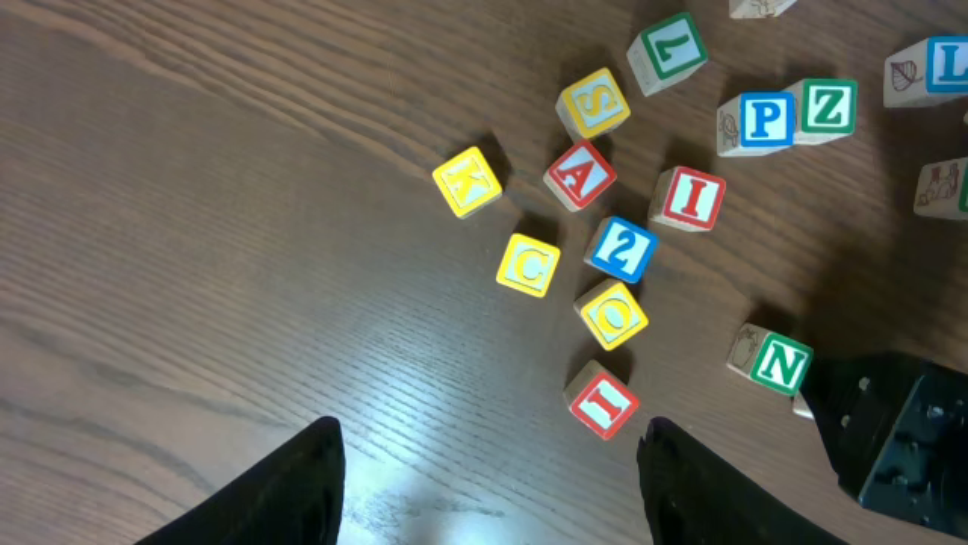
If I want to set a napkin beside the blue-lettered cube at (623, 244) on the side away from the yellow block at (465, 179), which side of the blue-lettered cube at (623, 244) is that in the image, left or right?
right
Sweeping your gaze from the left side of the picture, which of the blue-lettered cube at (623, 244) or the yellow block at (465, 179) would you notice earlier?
the yellow block
